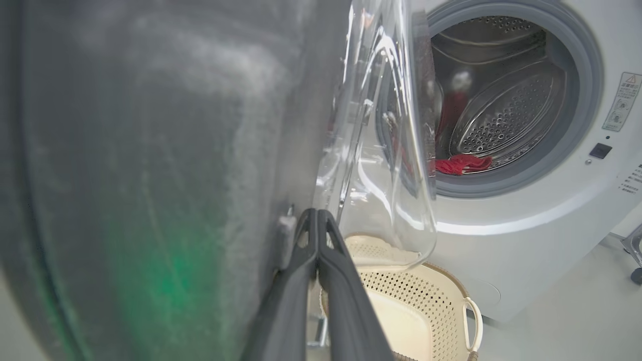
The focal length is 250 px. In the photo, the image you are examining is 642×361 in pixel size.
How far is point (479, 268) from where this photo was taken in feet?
1.631

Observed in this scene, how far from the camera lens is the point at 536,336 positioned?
56.2 cm

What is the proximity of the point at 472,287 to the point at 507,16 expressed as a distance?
1.662 feet

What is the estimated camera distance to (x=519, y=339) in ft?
1.802

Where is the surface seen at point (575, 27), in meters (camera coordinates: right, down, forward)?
(0.328, -0.192, 0.292)

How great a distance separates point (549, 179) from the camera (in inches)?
15.35

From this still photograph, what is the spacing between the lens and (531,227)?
0.419 metres

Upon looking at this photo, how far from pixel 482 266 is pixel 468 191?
0.169m

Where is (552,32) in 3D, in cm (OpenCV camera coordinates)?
(31.0, -19.2, 30.7)

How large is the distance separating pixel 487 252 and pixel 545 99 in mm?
292

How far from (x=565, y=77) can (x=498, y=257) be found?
0.328 metres

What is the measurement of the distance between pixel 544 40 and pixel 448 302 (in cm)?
50.7

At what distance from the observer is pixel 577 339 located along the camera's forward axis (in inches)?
22.42

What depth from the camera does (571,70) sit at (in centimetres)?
33.0

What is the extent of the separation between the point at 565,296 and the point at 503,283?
15.68 inches

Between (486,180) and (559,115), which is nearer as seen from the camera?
(559,115)

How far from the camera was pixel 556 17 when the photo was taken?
0.975ft

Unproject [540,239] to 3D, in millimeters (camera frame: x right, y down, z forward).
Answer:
(391, 109, 421)

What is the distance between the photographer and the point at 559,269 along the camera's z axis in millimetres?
432

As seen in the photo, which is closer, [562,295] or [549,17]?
[549,17]

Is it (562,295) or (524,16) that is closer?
(524,16)

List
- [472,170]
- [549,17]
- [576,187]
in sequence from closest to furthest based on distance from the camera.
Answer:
1. [549,17]
2. [576,187]
3. [472,170]

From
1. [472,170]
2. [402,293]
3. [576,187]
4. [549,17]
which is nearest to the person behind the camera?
[549,17]
